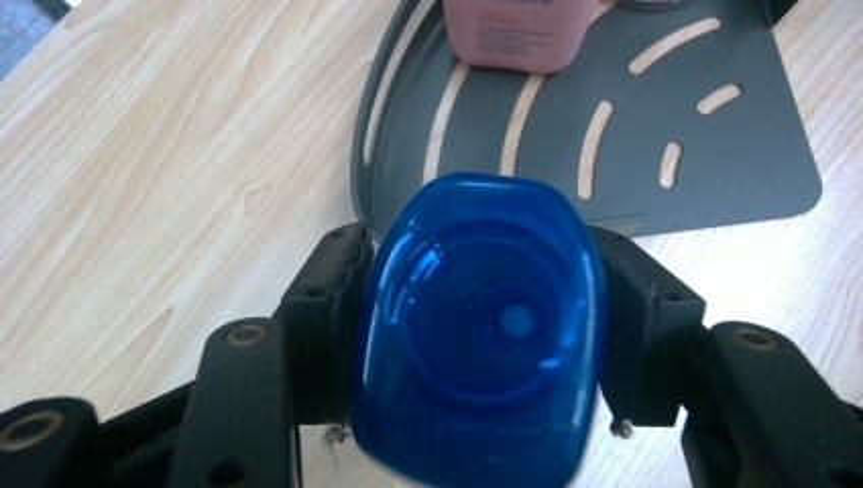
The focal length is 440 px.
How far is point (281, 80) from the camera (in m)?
0.26
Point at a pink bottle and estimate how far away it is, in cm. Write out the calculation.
Pixel: (520, 31)
Endpoints: (448, 36), (583, 36)
Apparent span = 583 - 448 = 135 px
Real span ≈ 6.4 cm
Distance from the camera = focal length × real span / apparent span = 440 × 6.4 / 135 = 20.9 cm
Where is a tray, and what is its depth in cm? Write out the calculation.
Pixel: (713, 153)
Endpoints: (357, 117), (800, 117)
Apparent span = 800 - 357 = 443 px
Real span ≈ 22.1 cm
Distance from the camera = focal length × real span / apparent span = 440 × 22.1 / 443 = 22.0 cm
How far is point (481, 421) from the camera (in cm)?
7.4
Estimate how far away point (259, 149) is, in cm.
25.1
